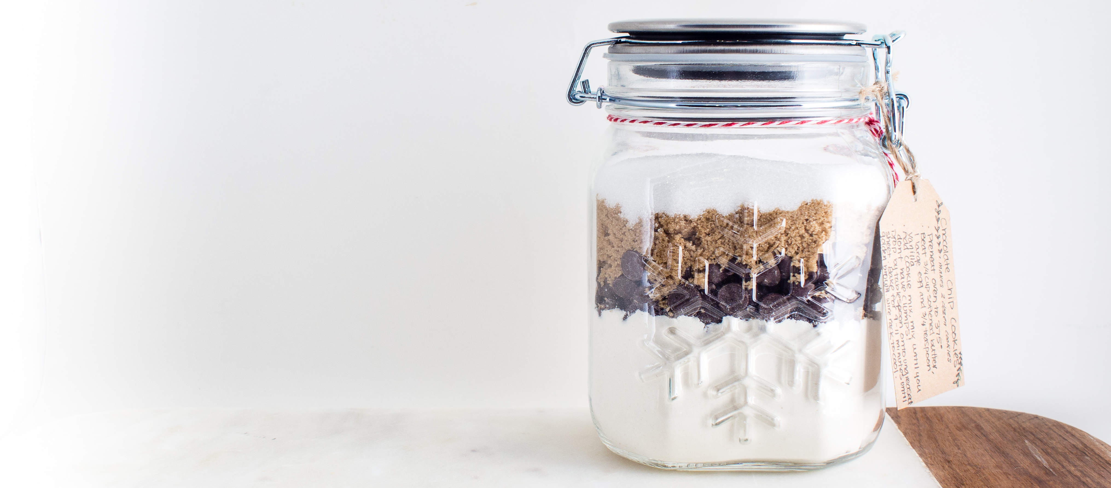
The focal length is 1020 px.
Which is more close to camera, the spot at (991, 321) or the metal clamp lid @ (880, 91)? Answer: the metal clamp lid @ (880, 91)
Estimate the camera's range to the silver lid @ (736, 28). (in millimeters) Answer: 358 mm
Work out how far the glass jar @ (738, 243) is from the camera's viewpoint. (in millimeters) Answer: 370 mm
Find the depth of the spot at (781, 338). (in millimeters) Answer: 380 mm
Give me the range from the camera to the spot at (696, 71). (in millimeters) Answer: 372 mm
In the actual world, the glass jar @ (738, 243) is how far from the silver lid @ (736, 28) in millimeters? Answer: 77 mm
